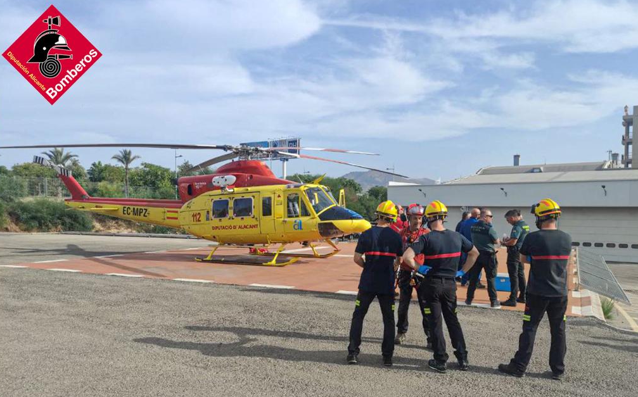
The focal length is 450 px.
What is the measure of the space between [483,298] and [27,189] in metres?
36.7

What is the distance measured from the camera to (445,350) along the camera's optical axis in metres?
4.90

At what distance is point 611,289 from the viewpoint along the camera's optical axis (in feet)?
30.7

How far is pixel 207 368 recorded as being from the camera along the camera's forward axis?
4.96 metres

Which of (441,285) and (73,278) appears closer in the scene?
(441,285)

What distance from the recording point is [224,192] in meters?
14.0

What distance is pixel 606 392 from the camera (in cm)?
441

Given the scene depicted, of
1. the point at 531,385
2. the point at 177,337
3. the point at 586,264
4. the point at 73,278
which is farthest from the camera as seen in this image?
the point at 586,264

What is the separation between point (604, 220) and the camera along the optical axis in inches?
1092

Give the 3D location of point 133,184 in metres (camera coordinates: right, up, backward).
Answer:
(-26.32, 1.97, -63.35)

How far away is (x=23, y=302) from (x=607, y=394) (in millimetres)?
9139

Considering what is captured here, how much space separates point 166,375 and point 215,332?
1.65 m

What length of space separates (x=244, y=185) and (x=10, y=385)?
9.99 metres

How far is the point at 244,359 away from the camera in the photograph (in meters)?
5.26

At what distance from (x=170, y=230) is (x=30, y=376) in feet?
114

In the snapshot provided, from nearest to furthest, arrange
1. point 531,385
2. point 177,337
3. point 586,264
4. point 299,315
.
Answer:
point 531,385 → point 177,337 → point 299,315 → point 586,264

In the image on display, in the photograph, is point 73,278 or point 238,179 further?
point 238,179

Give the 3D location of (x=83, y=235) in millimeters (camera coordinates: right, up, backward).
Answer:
(-15013, -2385, -28352)

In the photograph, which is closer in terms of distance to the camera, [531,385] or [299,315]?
[531,385]

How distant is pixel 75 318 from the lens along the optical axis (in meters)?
7.14

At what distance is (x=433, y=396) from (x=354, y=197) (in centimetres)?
5371

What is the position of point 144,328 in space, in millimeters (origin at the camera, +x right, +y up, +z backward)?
(-2559, -1918, -6537)

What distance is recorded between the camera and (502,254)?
18418mm
